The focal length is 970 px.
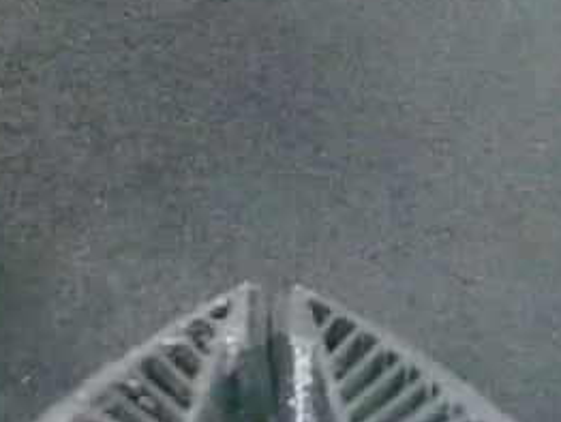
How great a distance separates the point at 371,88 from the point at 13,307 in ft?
0.313

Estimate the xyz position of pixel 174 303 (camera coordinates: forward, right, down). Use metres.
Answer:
(0.196, -0.021, 0.018)

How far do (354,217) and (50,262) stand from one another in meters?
0.064

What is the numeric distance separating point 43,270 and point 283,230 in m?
0.049

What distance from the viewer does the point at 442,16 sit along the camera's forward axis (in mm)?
246

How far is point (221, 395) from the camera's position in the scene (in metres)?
0.113

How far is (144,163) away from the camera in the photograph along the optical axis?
0.689 ft

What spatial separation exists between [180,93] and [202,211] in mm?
30

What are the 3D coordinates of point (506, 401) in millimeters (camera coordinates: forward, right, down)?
(197, 46, 38)

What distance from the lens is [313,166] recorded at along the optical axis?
21.7 centimetres

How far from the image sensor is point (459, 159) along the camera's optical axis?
8.85 inches

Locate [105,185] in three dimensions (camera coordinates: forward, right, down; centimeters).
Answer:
(20.6, -3.6, -0.5)

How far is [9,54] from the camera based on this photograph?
217mm

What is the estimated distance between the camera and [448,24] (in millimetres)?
245

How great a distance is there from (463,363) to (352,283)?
28 mm

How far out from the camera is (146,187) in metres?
0.207

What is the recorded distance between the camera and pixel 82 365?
0.612ft

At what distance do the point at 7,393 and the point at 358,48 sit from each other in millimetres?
113
